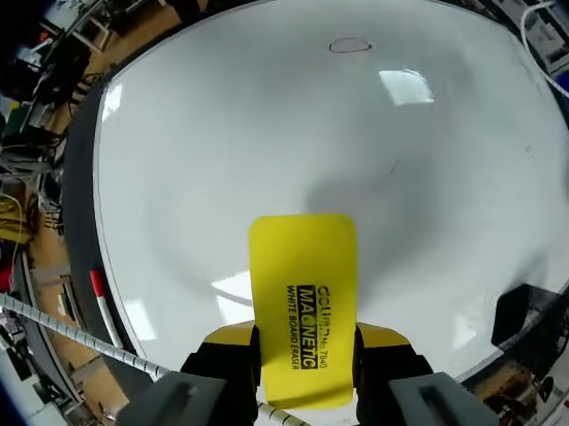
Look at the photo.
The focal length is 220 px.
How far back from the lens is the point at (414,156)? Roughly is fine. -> 167 millimeters
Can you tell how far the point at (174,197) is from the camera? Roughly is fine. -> 196 millimeters
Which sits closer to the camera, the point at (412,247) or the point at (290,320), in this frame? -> The point at (290,320)
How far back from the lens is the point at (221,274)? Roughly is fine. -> 185 millimeters
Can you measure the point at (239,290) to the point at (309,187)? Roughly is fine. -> 109 millimeters
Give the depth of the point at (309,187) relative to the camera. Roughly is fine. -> 179 millimeters
